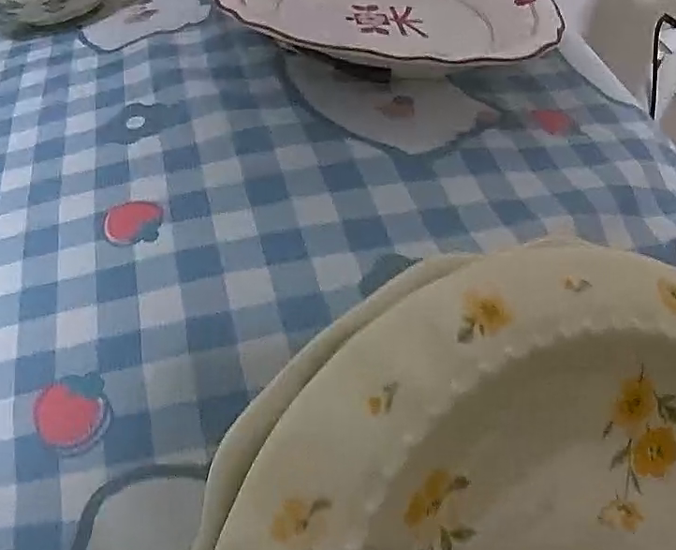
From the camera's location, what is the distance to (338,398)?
0.382 ft

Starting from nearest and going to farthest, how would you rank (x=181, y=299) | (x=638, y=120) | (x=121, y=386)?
(x=121, y=386) < (x=181, y=299) < (x=638, y=120)

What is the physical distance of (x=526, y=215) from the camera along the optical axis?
0.21 meters

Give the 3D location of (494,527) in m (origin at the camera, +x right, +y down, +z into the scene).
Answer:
(0.040, 0.058, 0.127)

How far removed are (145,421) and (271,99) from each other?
15.7 cm

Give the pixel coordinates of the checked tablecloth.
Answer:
(26, 201)

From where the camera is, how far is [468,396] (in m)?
0.12

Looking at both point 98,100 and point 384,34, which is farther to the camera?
point 384,34

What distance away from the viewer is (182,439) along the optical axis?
0.15 meters

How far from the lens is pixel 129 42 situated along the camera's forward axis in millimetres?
288

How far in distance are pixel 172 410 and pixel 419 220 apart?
0.11 meters

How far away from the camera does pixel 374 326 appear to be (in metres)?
0.13

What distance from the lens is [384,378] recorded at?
4.74 inches

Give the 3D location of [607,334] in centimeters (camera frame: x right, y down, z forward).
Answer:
(6.8, 1.1, 13.4)

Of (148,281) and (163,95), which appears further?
(163,95)

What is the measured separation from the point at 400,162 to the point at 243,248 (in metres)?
0.07

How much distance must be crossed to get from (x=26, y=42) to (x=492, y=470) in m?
0.34

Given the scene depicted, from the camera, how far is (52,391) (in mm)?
158
